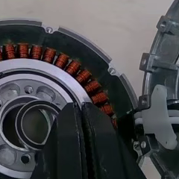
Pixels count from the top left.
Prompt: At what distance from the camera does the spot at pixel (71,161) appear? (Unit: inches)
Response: 2.7in

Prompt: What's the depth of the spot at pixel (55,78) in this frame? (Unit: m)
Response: 0.122m

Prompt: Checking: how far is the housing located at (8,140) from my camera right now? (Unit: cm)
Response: 10.5cm

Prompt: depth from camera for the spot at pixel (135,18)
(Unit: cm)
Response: 18.6cm

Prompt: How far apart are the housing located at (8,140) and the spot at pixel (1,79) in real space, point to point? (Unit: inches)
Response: 1.0in

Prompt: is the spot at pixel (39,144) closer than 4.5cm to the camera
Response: no

